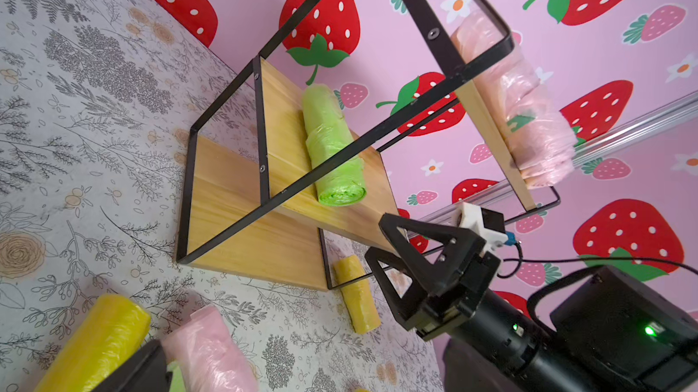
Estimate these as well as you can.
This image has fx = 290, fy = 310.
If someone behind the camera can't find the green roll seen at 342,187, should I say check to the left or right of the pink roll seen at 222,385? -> Right.
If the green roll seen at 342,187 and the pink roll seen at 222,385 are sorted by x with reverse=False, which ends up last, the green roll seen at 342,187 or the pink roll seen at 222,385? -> The green roll.
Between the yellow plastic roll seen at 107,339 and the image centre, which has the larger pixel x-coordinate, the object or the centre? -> The centre.
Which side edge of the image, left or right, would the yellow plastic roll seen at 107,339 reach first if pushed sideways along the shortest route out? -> Left.
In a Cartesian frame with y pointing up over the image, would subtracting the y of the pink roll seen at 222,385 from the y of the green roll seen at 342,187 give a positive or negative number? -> Positive.
